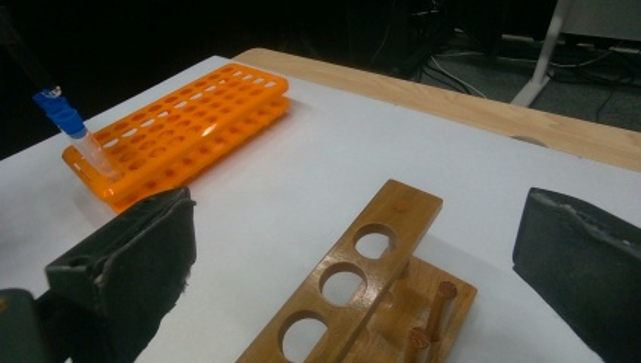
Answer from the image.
Operator: Find a wooden rack. Give the pixel, then the depth in centimetres.
Robot: (378, 227), 18.2 centimeters
Operator: Point to an orange rack, then give the depth in centimetres.
Robot: (189, 114), 38.0 centimeters
